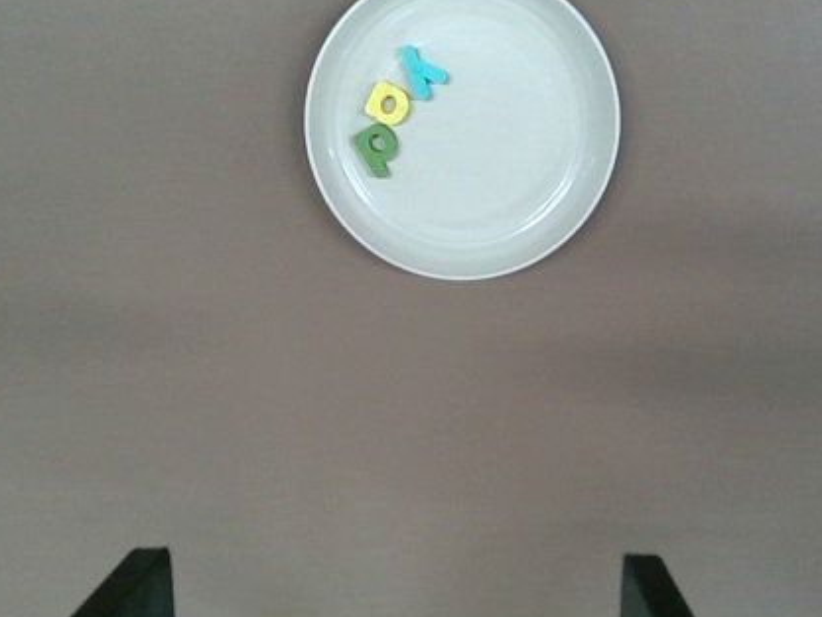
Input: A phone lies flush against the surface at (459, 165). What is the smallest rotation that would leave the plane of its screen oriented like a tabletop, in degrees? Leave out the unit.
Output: 1
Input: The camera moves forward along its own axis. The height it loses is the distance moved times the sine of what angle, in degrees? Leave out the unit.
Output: 70
